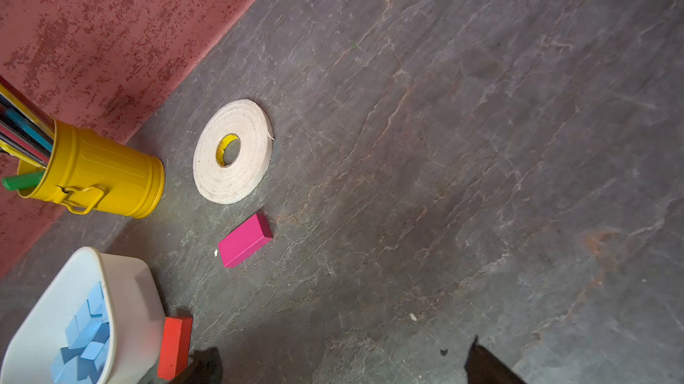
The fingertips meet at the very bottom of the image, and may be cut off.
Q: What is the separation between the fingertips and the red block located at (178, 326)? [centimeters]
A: 27.2
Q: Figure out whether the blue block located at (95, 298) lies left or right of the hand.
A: left
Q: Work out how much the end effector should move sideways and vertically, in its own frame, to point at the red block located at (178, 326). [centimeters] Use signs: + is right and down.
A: -18.5, 14.0
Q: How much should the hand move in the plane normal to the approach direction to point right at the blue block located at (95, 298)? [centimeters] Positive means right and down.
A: -32.6, 14.6
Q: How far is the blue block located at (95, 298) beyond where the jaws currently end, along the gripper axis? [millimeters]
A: 191
